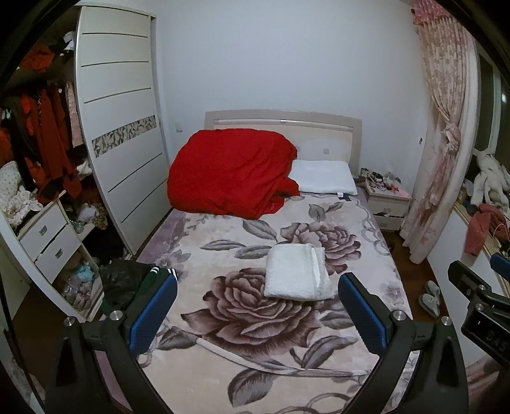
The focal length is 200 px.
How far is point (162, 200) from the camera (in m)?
1.837
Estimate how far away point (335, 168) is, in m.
1.449
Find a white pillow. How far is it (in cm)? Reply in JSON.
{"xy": [324, 182], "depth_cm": 137.8}
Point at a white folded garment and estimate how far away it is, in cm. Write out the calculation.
Location: (296, 272)
Endpoints: (265, 272), (327, 272)
Size in the image = 327 - 265 = 62 px
Physical size ~ 25.1 cm
Depth = focal length * physical size / size in the image = 200 * 25.1 / 62 = 81.0 cm
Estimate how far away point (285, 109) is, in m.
1.437
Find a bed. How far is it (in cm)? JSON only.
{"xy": [198, 369], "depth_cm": 47.9}
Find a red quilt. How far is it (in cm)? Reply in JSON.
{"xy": [233, 172], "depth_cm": 117.6}
